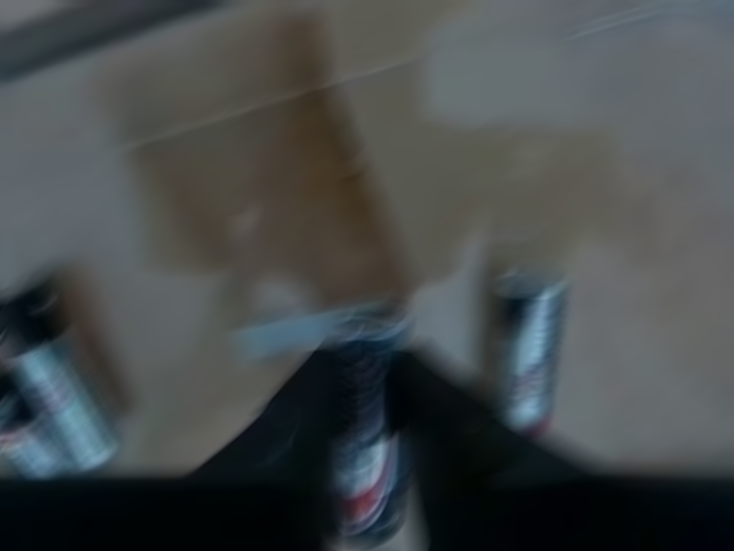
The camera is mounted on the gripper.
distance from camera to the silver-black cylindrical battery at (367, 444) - 9.3 cm.
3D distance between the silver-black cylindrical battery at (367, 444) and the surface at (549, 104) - 7.8 cm.
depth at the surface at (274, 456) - 5.9 cm.
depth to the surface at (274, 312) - 12.3 cm.
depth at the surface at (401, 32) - 10.1 cm.
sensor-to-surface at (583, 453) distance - 14.1 cm.
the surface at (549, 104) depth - 10.6 cm.
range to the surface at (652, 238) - 11.9 cm.
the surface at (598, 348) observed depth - 12.9 cm.
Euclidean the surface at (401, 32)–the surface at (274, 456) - 8.4 cm.
